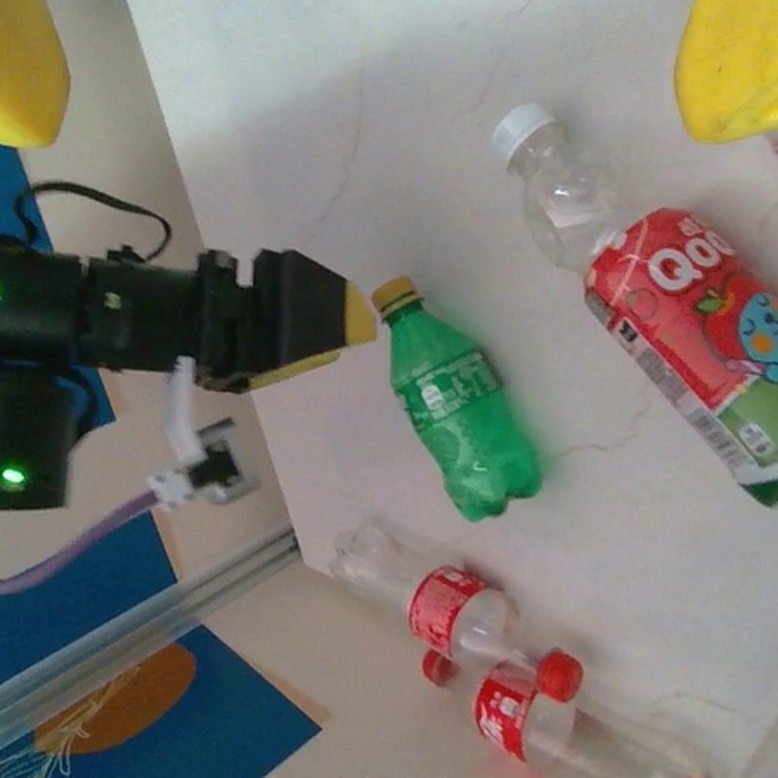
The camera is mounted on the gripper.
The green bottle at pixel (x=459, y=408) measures 0.063 metres across.
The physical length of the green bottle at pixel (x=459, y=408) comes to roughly 0.146 metres.
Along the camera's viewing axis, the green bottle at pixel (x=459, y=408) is 0.415 metres out.
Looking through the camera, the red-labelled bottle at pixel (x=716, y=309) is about 0.266 metres away.
